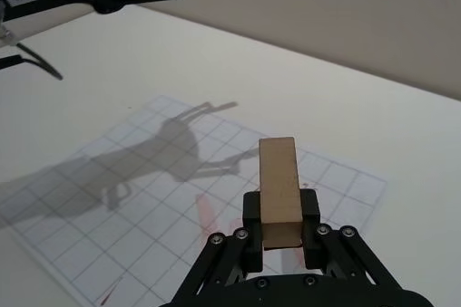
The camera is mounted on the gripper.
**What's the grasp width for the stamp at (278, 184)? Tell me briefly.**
Width-wise, the stamp at (278, 184) comes in at 18 mm.

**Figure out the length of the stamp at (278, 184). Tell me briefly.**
In real life, the stamp at (278, 184) is about 51 mm long.

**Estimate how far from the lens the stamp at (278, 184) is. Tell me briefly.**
The stamp at (278, 184) lies at roughly 166 mm from the camera.

